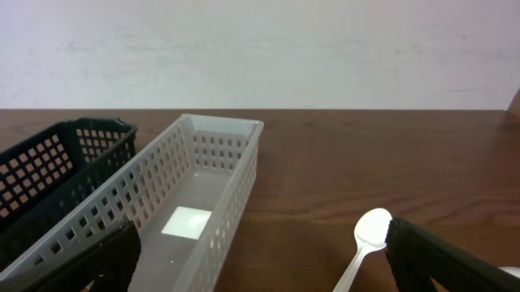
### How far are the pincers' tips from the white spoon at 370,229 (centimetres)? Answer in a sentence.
The Euclidean distance from the gripper fingertips to the white spoon at 370,229 is 25.5 cm.

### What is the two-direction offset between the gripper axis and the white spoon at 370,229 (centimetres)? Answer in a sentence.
It's 13.0 cm to the right and 14.5 cm down in the gripper's frame.

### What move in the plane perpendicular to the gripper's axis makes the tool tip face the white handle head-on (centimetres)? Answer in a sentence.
The alignment correction needed for the white handle in the gripper frame is 9.3 cm to the right and 15.7 cm down.

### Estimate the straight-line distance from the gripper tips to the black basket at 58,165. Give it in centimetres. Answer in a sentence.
The black basket at 58,165 lies roughly 38.5 cm from the fingertips.

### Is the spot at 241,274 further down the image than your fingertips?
Yes.

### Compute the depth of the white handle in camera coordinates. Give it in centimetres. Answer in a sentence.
As far as I can tell, the white handle is 26.2 cm from the camera.

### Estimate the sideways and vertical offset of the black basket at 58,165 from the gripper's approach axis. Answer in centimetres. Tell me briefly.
You'd move 27.8 cm to the left and 10.6 cm down.

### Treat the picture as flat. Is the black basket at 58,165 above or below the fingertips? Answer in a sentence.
The black basket at 58,165 appears above the fingertips in the picture.

